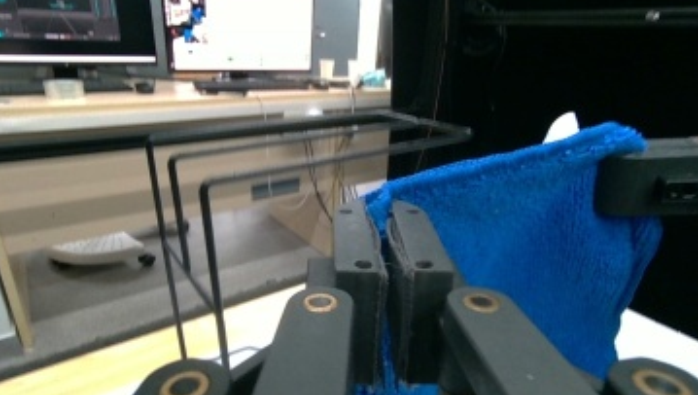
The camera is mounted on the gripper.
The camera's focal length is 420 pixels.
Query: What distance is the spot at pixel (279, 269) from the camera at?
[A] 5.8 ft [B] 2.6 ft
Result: [A] 5.8 ft
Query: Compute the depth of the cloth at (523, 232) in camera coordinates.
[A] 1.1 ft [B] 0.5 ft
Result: [B] 0.5 ft
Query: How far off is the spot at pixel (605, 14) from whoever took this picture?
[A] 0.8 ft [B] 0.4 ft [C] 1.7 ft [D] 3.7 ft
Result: [D] 3.7 ft
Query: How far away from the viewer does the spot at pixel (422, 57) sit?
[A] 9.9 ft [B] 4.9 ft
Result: [B] 4.9 ft
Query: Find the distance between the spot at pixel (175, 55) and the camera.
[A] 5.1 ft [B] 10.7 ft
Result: [A] 5.1 ft
